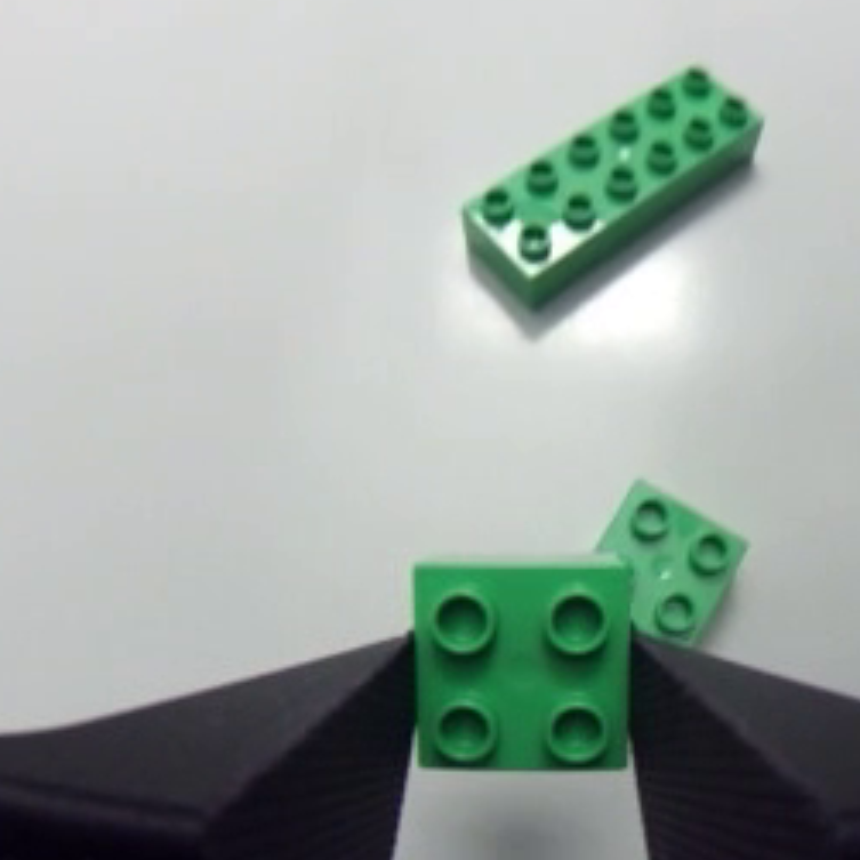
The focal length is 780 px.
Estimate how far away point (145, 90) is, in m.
0.26
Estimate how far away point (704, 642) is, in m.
0.19
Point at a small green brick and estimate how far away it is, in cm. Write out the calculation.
Pixel: (676, 546)
Opposite edges: (607, 535), (716, 600)
Apparent size = √((716 − 607)² + (600 − 535)²) = 127 px
Actual size ≈ 2.9 cm
Distance from the camera = focal length × actual size / apparent size = 780 × 2.9 / 127 = 17.8 cm
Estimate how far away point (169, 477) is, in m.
0.21
